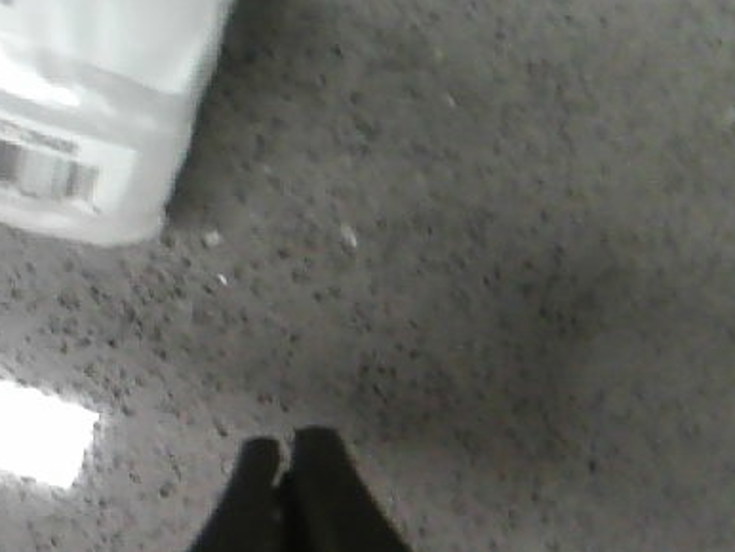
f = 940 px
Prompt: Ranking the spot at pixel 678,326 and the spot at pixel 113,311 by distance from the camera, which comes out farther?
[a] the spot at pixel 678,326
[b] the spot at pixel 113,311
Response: a

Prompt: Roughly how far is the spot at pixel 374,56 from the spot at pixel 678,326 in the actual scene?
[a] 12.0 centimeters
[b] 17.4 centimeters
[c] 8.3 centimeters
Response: a

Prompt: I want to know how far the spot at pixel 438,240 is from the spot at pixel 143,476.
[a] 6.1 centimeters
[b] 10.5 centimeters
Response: b

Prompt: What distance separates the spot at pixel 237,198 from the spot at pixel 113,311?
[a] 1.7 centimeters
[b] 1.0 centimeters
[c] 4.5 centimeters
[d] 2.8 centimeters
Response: c

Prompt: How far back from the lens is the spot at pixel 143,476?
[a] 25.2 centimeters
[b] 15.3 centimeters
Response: a

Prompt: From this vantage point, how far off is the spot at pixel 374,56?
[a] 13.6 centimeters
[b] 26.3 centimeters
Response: b

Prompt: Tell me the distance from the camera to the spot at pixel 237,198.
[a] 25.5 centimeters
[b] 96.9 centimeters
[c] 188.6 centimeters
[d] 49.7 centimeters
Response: a

